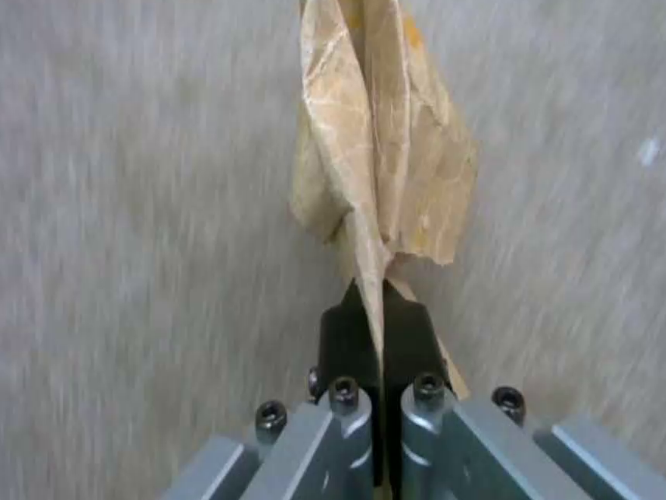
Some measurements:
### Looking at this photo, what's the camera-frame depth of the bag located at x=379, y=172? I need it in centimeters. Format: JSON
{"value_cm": 12.8}

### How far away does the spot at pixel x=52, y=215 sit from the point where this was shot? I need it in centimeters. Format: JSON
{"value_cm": 18.4}

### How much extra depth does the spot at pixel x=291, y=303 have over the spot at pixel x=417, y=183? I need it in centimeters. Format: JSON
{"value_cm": 4.9}

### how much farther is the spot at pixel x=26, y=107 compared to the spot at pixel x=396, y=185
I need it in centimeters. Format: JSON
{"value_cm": 7.4}

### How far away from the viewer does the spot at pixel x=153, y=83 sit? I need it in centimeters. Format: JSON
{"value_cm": 21.7}

